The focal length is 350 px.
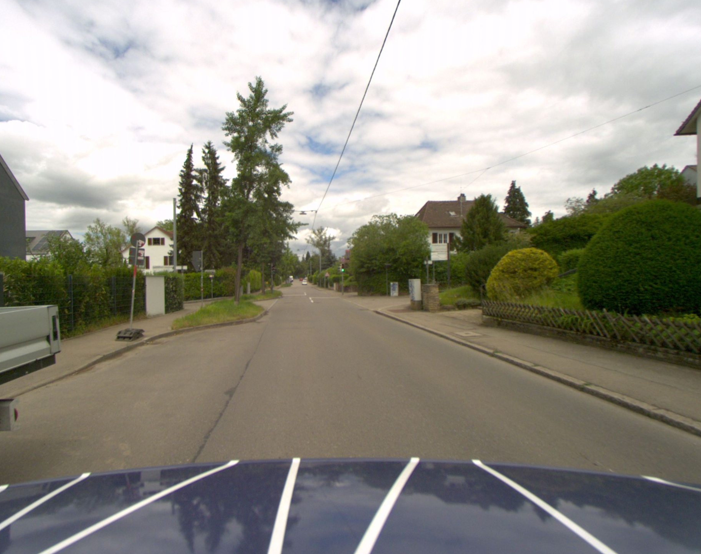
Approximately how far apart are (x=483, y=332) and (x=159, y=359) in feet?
28.6

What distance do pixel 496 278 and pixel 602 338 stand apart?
5.55 meters

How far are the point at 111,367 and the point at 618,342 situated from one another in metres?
9.95

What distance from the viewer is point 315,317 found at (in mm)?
15125

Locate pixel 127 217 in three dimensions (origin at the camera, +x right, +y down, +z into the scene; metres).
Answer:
(-35.12, -9.38, 50.18)

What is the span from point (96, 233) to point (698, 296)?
6129cm

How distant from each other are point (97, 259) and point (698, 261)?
130 ft

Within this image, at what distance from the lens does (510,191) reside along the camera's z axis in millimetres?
59887

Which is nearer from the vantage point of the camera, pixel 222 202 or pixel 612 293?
pixel 612 293

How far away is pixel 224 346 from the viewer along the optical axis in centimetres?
882

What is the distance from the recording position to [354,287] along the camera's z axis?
145ft

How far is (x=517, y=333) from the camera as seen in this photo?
10.1 metres

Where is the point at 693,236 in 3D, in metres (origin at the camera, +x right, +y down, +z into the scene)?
(6.08, -0.72, 7.47)

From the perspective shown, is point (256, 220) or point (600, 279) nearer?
point (600, 279)

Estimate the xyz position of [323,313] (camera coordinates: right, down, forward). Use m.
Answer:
(-1.50, 1.78, 16.93)

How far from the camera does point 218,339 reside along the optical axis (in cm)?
998

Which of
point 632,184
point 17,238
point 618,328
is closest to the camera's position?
point 618,328

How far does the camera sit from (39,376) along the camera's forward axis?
2.41 metres

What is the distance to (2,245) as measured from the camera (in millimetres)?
13720

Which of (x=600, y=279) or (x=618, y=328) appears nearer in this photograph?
(x=618, y=328)

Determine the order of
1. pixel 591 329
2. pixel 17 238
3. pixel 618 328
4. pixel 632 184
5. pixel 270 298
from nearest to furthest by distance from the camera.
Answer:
pixel 618 328
pixel 591 329
pixel 17 238
pixel 270 298
pixel 632 184

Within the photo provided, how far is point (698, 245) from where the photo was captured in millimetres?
7368

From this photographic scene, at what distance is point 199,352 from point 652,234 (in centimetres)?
977
